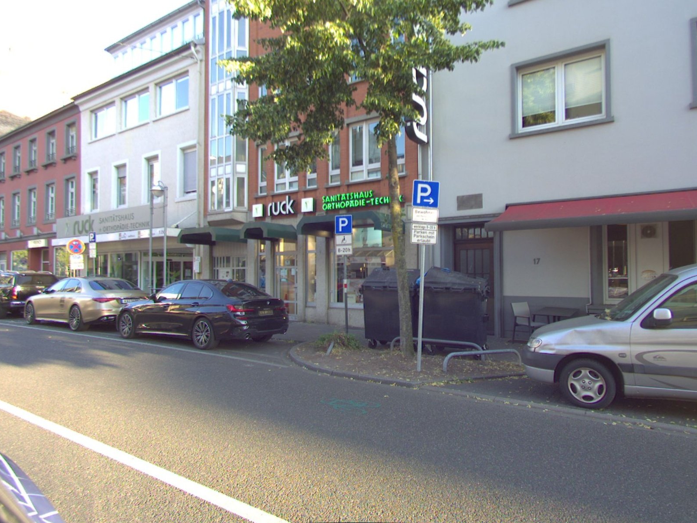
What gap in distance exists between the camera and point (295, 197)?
1366 centimetres

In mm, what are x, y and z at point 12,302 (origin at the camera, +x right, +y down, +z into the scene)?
(-12177, 1455, 16041)

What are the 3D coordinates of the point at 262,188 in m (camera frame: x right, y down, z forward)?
(-2.94, -2.46, 15.01)

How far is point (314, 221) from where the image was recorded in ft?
37.5

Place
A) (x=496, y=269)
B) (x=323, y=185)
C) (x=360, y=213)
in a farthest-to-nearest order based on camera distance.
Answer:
1. (x=323, y=185)
2. (x=360, y=213)
3. (x=496, y=269)

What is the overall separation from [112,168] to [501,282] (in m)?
18.1

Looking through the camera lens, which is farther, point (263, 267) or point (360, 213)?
point (263, 267)

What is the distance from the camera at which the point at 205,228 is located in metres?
16.0

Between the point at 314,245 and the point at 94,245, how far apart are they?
9.15m

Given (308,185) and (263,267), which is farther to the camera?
(263,267)

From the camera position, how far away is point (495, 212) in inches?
398

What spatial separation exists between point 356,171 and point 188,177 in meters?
8.00

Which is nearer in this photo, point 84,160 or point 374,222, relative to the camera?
point 374,222

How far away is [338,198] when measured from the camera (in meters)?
12.5

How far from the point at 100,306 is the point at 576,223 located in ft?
37.6

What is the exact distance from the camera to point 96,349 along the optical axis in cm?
872

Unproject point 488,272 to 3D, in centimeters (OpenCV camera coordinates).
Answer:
(340, 27, 1051)

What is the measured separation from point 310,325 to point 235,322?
465 centimetres

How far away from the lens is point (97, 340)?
10.4 metres

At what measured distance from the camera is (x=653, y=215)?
681cm

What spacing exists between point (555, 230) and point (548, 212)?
3.47 feet

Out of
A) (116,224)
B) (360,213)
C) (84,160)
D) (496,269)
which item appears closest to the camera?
(496,269)

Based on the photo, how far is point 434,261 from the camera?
10975 mm
